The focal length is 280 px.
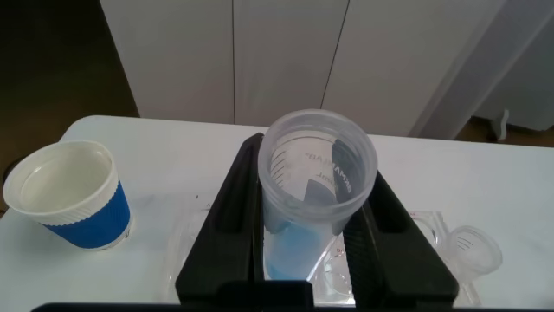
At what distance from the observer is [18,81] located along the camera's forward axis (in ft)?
5.299

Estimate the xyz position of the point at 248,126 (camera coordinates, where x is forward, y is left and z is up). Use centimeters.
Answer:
(40.3, 3.3, 4.1)

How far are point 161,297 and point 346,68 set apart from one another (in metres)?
0.967

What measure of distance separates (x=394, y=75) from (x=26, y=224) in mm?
1018

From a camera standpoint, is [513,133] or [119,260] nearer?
[119,260]

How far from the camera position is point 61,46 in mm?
1876

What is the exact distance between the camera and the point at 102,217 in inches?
9.38

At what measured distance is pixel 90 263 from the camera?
10.43 inches

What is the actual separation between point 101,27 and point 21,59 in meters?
0.562

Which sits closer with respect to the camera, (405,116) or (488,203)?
(488,203)

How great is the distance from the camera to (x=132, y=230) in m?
0.289

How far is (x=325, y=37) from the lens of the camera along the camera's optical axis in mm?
974

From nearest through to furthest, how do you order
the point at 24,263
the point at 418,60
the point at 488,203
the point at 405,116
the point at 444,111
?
the point at 24,263 → the point at 488,203 → the point at 418,60 → the point at 405,116 → the point at 444,111

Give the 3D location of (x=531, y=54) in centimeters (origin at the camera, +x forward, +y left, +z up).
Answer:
(124.8, -116.6, 45.4)

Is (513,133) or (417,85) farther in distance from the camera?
(513,133)

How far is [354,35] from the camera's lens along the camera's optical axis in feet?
3.028

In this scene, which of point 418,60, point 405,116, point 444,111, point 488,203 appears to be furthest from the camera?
point 444,111

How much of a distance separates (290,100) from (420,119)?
512mm

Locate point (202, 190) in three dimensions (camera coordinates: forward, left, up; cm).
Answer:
(32.9, 8.1, -4.1)

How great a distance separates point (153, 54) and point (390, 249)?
3.578 ft

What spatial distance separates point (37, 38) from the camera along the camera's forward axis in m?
1.909

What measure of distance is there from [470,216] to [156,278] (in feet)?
1.168

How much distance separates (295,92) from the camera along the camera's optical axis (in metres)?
1.177
